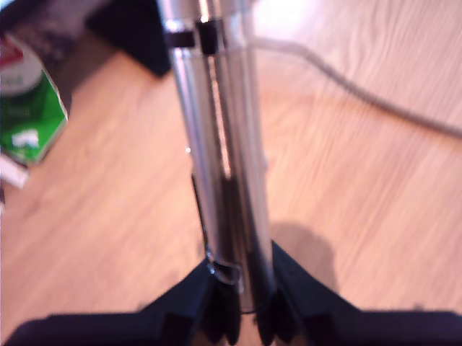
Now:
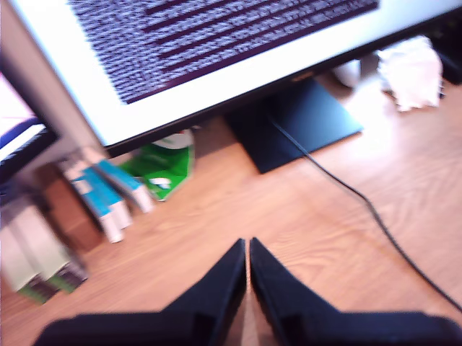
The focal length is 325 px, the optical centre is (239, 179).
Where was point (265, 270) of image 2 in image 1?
on the gripper
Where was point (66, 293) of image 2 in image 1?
out of view
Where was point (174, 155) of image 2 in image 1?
[34, 99]
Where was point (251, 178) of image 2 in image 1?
[150, 87]
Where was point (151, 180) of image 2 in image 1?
[14, 142]
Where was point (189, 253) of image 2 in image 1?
[94, 214]
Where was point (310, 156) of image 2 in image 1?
hidden
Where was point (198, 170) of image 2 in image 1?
[77, 106]
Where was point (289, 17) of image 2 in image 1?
out of view
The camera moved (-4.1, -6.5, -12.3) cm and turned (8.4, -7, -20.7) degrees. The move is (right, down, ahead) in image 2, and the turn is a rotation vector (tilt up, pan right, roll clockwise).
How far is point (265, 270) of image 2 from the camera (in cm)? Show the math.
Same point in image 1: it moves with the camera, so can't triangulate
Depth ≈ 10.2 cm
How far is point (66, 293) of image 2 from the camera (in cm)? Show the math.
Same point in image 1: out of view, so can't triangulate
Depth ≈ 42.5 cm
